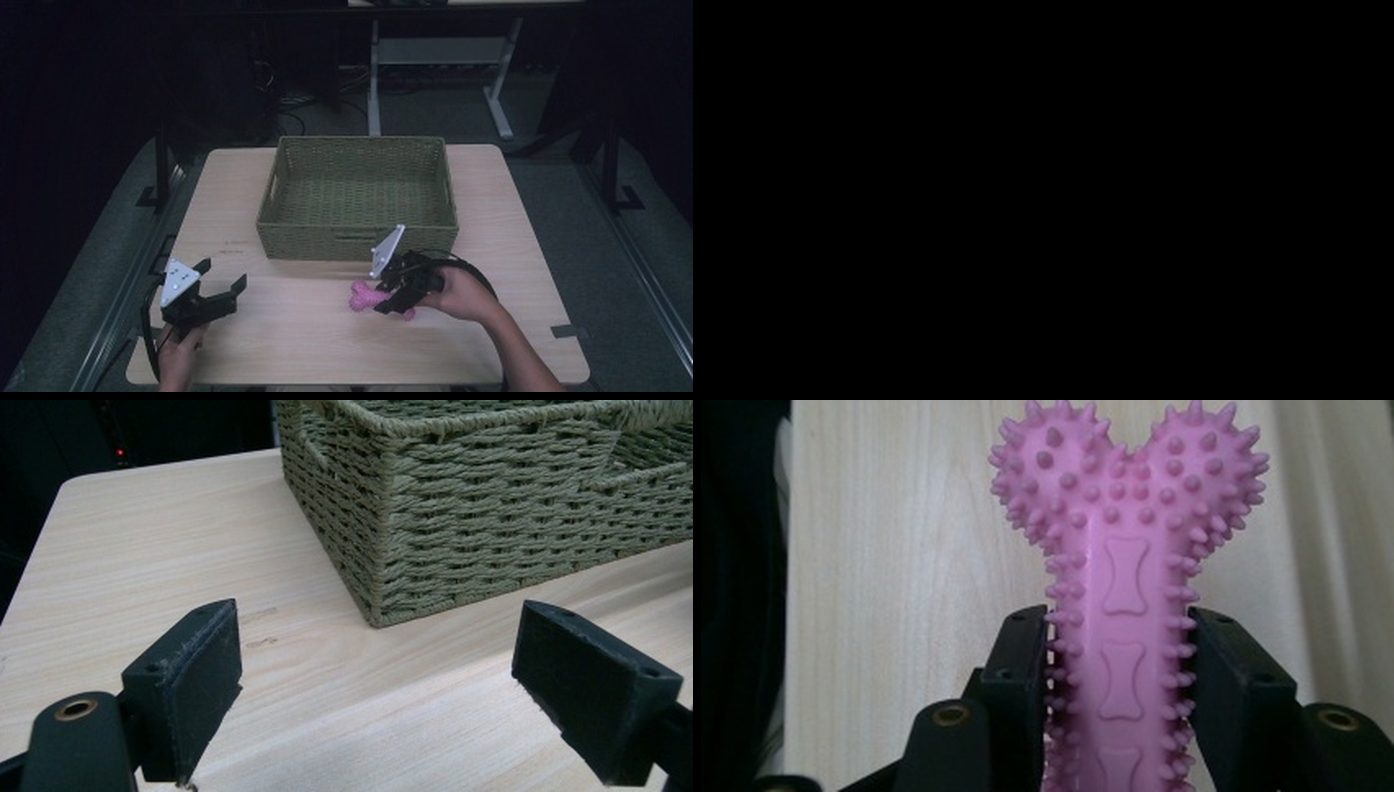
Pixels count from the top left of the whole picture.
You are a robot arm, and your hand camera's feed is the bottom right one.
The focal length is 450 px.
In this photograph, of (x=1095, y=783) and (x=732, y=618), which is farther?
(x=732, y=618)

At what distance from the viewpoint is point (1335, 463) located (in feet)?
0.537

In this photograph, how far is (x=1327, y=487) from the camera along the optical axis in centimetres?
16.2

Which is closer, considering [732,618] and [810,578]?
[810,578]

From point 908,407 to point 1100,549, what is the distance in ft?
0.475

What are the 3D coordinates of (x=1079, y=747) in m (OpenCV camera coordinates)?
(0.006, 0.026, 0.076)

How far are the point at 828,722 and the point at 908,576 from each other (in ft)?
0.201

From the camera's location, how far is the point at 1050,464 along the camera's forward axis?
0.273ft

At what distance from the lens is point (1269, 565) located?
15.9 centimetres

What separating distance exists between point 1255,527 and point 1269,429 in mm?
40

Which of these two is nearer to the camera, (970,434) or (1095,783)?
(1095,783)

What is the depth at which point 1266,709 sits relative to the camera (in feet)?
0.214

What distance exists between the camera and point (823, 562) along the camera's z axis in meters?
0.180

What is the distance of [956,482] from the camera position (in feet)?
0.590

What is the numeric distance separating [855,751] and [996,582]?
3.15 inches

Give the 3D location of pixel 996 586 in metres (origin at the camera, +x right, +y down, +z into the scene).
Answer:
(-0.019, -0.003, 0.170)

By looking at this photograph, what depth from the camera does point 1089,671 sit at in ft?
0.254
